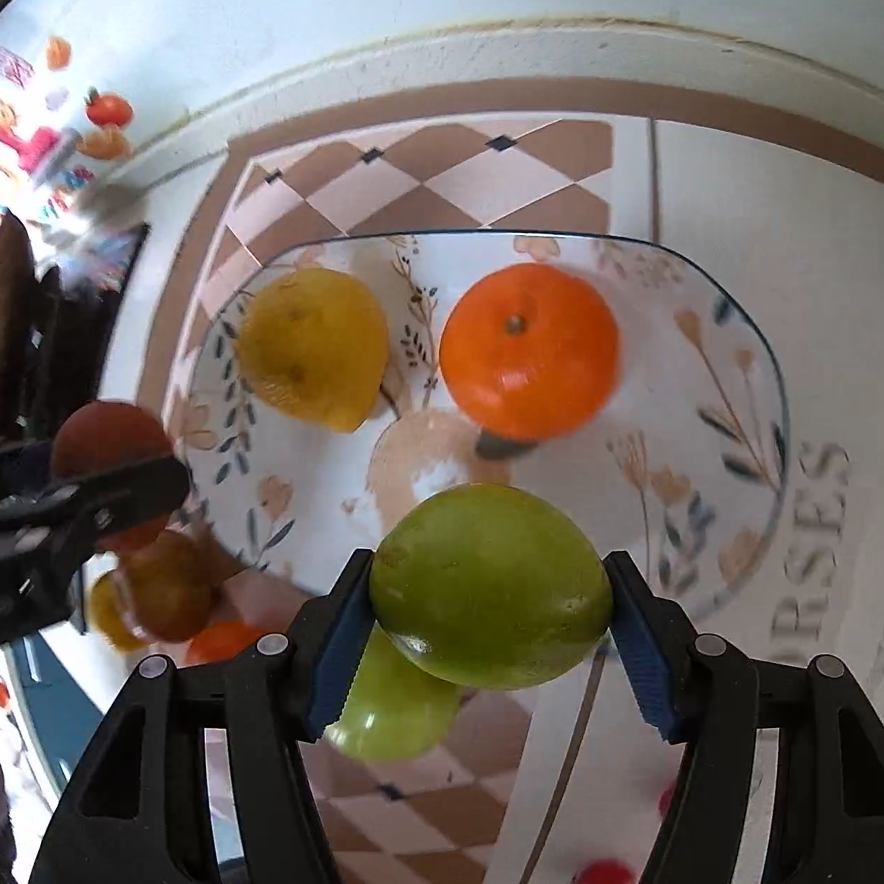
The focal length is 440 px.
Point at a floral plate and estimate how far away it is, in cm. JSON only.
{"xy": [741, 362], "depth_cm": 14.1}
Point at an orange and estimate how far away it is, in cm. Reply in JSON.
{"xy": [529, 351], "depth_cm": 12.7}
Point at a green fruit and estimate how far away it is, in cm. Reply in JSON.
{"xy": [493, 584], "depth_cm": 9.1}
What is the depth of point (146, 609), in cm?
16.2
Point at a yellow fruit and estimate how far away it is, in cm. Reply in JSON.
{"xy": [313, 348], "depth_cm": 13.8}
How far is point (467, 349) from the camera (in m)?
0.14
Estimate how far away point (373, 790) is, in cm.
17.8
